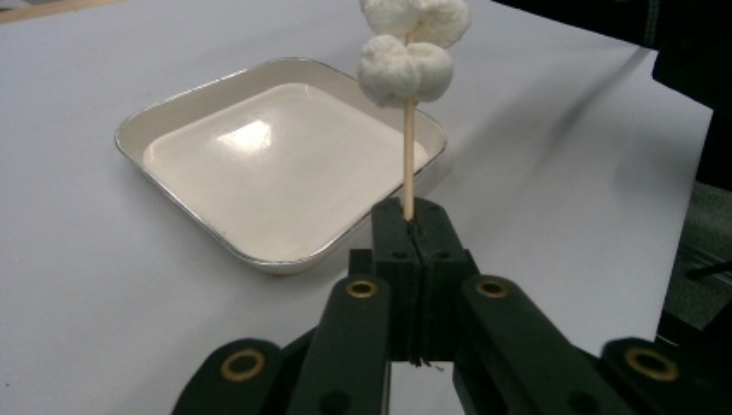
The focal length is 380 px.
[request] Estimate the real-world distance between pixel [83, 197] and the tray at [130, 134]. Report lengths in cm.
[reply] approx. 4.2 centimeters
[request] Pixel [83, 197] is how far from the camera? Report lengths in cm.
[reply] approx. 19.4 centimeters
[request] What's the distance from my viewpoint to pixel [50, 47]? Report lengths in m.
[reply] approx. 0.296 meters
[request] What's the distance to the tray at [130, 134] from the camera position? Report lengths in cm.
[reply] approx. 21.0 centimeters
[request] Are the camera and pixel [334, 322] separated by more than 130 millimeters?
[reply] no
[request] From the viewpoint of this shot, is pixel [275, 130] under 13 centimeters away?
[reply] no
